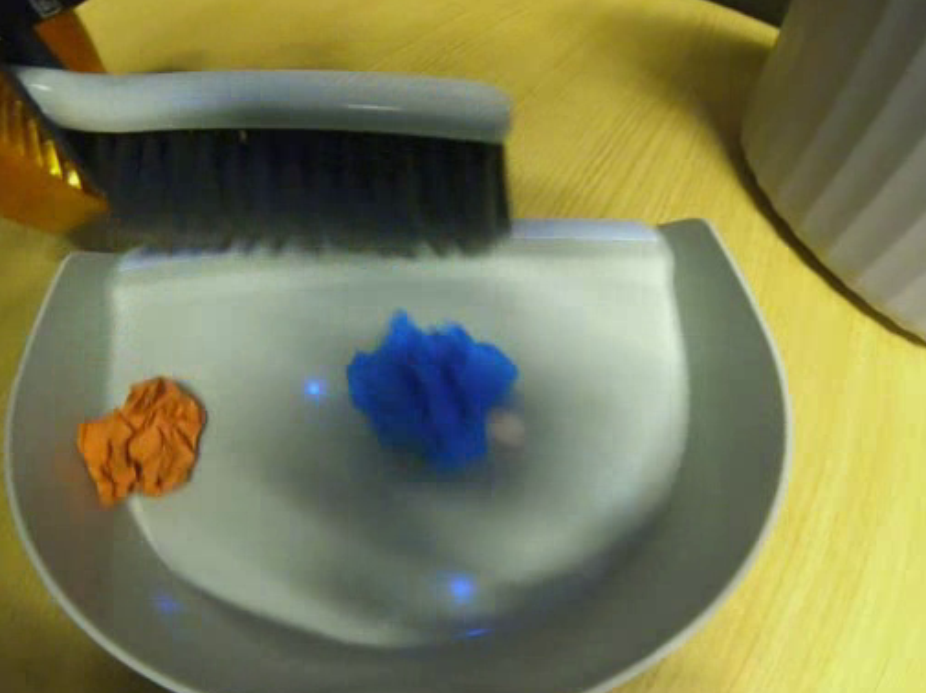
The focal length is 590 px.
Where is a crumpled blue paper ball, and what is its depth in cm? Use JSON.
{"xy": [431, 384], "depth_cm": 15.5}
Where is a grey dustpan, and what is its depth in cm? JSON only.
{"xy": [407, 574], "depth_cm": 14.5}
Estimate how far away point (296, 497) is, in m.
0.154
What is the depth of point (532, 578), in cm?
14.2
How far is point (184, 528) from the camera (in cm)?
15.2
